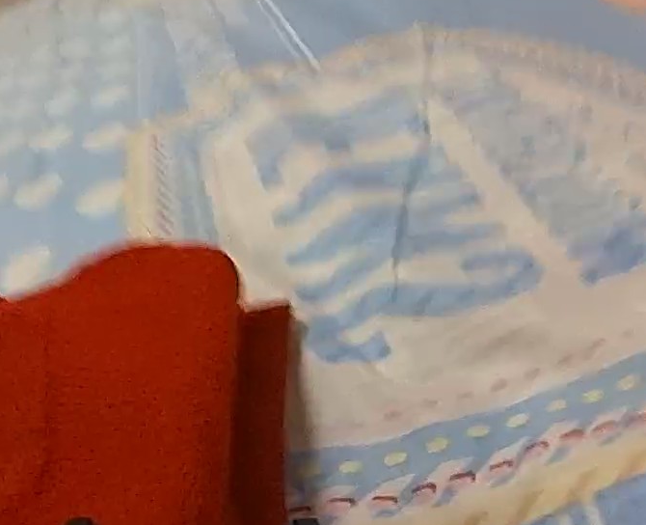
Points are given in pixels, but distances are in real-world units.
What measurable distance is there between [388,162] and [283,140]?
0.060 metres

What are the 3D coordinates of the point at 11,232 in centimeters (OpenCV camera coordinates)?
(-17.3, -2.3, 30.2)

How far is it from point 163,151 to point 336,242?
0.138 meters

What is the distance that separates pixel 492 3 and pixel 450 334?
30.9 cm

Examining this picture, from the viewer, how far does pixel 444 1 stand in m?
0.413

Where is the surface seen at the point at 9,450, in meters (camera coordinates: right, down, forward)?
(-0.090, 0.053, 0.147)

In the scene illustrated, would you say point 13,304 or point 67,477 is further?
point 13,304

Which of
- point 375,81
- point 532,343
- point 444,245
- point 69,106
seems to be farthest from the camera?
point 69,106

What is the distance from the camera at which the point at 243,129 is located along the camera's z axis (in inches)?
12.57

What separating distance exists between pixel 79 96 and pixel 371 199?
0.954ft

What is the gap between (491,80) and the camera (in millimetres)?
312

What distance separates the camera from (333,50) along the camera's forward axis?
1.231 ft

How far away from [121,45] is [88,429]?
0.445 m

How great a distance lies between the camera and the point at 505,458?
0.158 m

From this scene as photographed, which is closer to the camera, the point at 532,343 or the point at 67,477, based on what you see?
the point at 67,477

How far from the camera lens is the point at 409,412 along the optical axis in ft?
0.577

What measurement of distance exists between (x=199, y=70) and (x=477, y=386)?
31.1cm

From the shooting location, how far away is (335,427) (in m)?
0.176

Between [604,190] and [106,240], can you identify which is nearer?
[604,190]

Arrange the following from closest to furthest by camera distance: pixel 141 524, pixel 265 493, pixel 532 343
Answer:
pixel 141 524 < pixel 265 493 < pixel 532 343

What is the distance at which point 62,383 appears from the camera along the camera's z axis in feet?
0.534

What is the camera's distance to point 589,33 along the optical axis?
1.124 ft

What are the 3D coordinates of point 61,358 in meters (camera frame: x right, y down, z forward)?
(-0.082, 0.029, 0.171)
